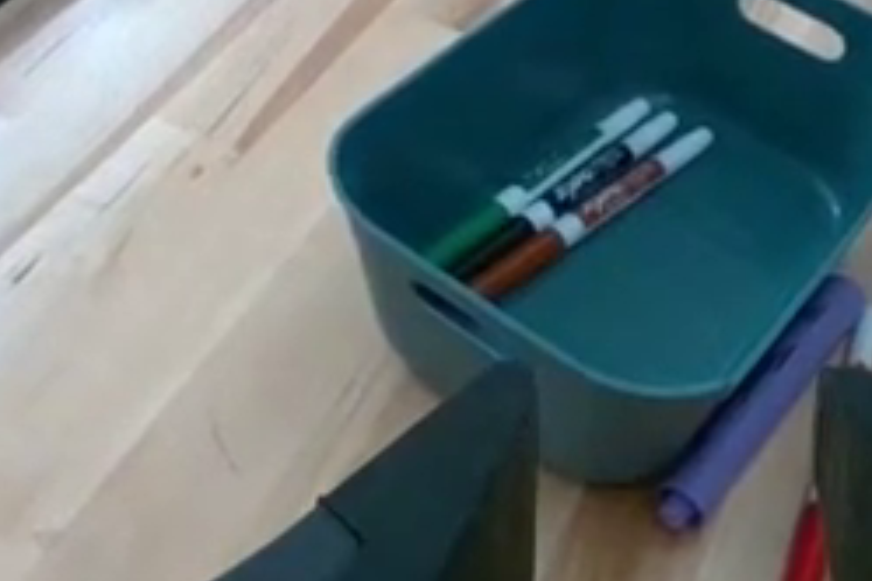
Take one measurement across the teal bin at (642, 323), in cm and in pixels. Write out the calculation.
Physical span ≈ 15.9 cm
Edge pixels: (463, 39), (794, 314)
Apparent span = √((794 - 463)² + (314 - 39)²) = 430 px
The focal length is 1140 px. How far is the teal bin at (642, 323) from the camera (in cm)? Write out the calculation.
Depth = focal length · physical span / apparent span = 1140 · 15.9 / 430 = 42.2 cm
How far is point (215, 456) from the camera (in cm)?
36.0
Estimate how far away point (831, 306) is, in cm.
41.4
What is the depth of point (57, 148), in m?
0.439
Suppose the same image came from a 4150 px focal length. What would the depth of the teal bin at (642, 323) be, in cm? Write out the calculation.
Depth = focal length · physical span / apparent span = 4150 · 15.9 / 430 = 153.5 cm
